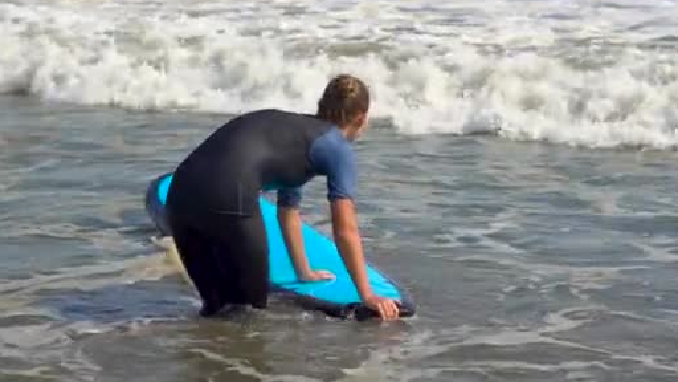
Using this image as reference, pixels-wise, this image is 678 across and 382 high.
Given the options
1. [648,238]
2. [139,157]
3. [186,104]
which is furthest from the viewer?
[186,104]

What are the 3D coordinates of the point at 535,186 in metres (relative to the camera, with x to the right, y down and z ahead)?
(1.22, -0.03, 9.42)

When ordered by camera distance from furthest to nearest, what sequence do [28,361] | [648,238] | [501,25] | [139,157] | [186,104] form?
[501,25] > [186,104] > [139,157] > [648,238] > [28,361]

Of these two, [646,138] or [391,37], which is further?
[391,37]

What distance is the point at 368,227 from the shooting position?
26.7 feet

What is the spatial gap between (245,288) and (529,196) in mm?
3358

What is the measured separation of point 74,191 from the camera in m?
9.01

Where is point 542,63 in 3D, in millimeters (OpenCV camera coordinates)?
(1784, -1122, 13367)

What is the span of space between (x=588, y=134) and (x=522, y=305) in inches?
207

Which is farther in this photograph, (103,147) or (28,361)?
(103,147)

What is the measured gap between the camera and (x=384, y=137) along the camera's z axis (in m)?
11.6

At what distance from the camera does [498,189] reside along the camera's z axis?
9.25 metres

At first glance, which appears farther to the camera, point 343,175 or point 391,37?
point 391,37

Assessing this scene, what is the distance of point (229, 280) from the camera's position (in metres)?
6.02

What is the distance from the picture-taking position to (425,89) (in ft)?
43.8

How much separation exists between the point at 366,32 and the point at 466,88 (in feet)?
9.67

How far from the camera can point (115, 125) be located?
12.0 m

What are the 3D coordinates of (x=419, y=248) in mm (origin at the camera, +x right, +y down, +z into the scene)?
(402, 289, 7638)

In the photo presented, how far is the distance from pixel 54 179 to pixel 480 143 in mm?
3400

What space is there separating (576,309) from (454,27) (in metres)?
10.4

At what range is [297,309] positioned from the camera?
6337mm

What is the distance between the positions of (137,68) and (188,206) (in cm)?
916

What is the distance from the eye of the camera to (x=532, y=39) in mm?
15257
